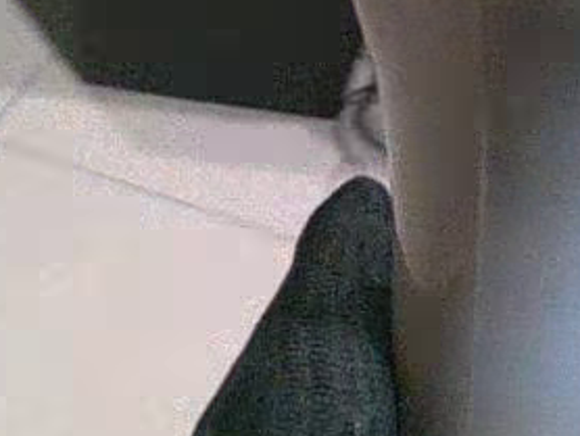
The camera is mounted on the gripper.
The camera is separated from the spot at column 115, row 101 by 109 centimeters.
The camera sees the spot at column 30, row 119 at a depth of 102 centimeters.
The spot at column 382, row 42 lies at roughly 6 centimeters from the camera.
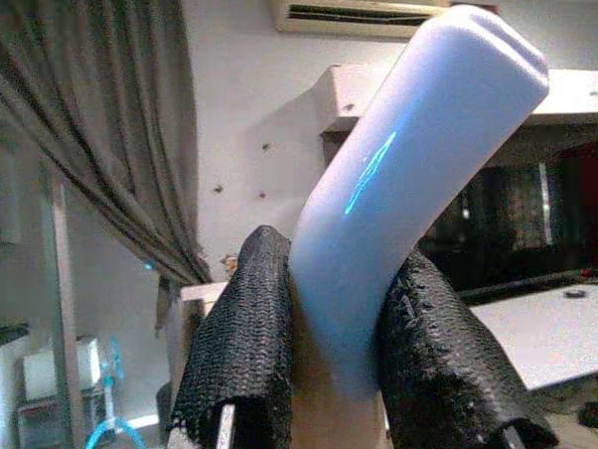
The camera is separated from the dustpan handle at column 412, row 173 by 7 centimeters.
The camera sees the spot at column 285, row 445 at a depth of 7 centimeters.
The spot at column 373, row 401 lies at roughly 8 centimeters from the camera.
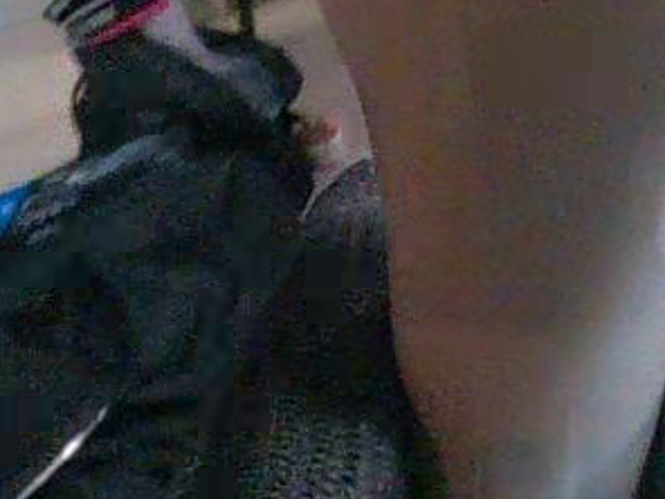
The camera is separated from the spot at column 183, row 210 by 89 centimeters.
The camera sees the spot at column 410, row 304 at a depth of 6 centimeters.
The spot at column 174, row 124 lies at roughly 98 centimeters from the camera.
